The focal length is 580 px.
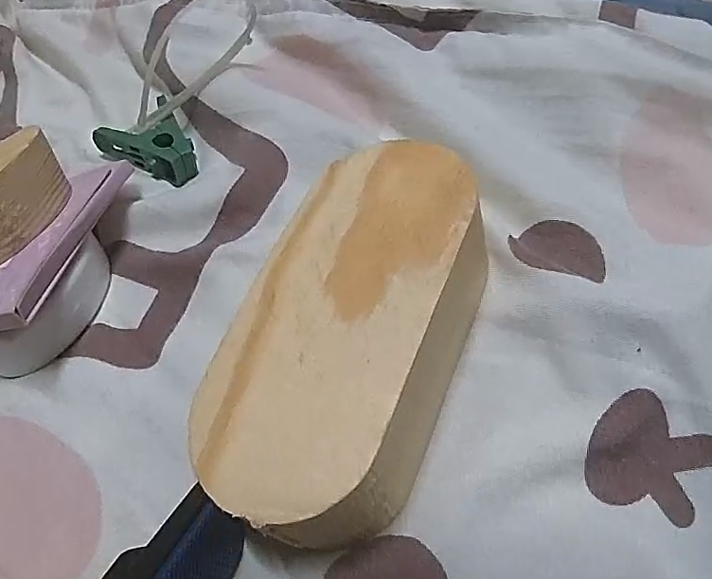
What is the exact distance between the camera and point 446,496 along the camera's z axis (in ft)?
0.327

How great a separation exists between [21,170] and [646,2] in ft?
0.728

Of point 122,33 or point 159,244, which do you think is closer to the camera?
point 159,244

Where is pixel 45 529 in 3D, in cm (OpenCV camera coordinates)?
(-7.3, 5.0, 11.0)

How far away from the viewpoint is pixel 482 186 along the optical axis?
5.52 inches

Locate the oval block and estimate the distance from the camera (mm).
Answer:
[340, 351], 100 mm

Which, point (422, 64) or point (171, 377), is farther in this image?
point (422, 64)

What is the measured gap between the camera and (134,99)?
209mm

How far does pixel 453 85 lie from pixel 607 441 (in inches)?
4.20

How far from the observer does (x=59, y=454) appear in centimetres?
12.3

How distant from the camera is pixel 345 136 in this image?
161 mm

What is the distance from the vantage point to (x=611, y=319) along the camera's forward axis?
112 millimetres

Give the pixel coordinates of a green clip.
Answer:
(151, 147)

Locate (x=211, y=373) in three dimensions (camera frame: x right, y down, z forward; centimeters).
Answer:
(-2.7, 1.5, 10.6)

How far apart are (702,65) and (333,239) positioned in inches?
4.52

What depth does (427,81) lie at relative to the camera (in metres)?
0.162

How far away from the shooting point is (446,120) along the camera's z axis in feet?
0.503

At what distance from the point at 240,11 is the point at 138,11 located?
0.193 ft

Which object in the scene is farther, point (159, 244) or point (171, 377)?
point (159, 244)
